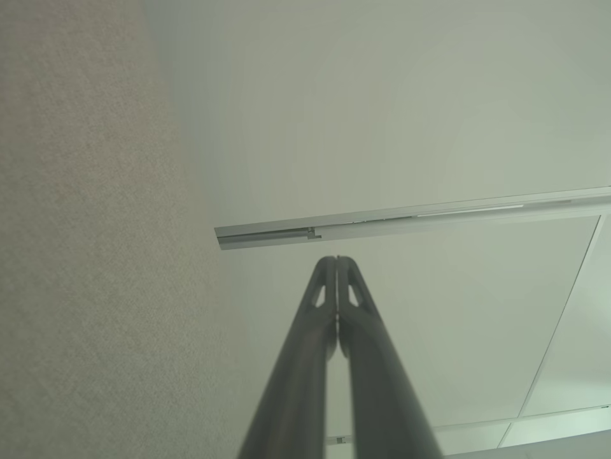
est. distance the surface at (x=594, y=160) to the surface at (x=407, y=213) - 48.0cm
foreground pick, the surface at (x=214, y=203) vs the surface at (x=81, y=258) - The surface at (x=81, y=258)
3D dist the surface at (x=20, y=102) to the surface at (x=81, y=258) - 8.8cm
farther from lens, the surface at (x=407, y=213) or the surface at (x=123, y=298) - The surface at (x=407, y=213)
deeper object, the surface at (x=594, y=160) vs the surface at (x=20, y=102) - The surface at (x=594, y=160)
distance the surface at (x=227, y=210) to the surface at (x=214, y=203) - 3.4cm
distance camera to the surface at (x=227, y=210) - 76.2cm
